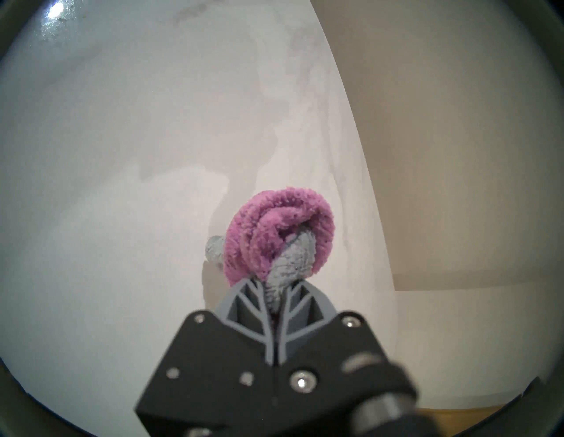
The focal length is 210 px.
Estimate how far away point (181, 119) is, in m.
0.188
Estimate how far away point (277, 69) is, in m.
0.336
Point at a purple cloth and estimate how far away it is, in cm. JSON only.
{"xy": [259, 229], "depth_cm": 10.1}
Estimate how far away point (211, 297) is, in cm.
19.0
